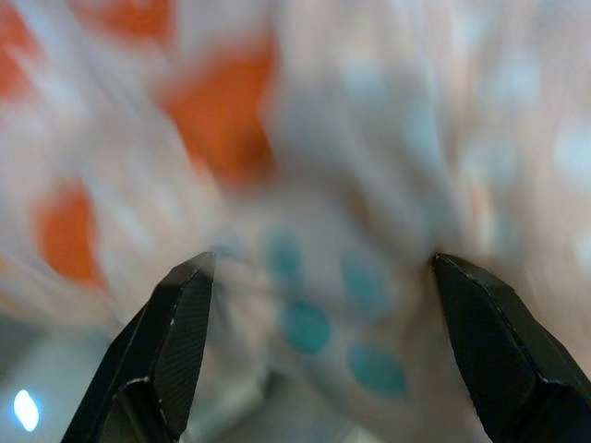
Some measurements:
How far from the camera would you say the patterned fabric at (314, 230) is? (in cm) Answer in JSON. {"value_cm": 10.0}
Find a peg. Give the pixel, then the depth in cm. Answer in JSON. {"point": null, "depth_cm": null}
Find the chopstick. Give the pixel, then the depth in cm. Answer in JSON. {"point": null, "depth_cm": null}
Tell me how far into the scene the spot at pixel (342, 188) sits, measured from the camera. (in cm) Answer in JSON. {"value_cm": 9.4}
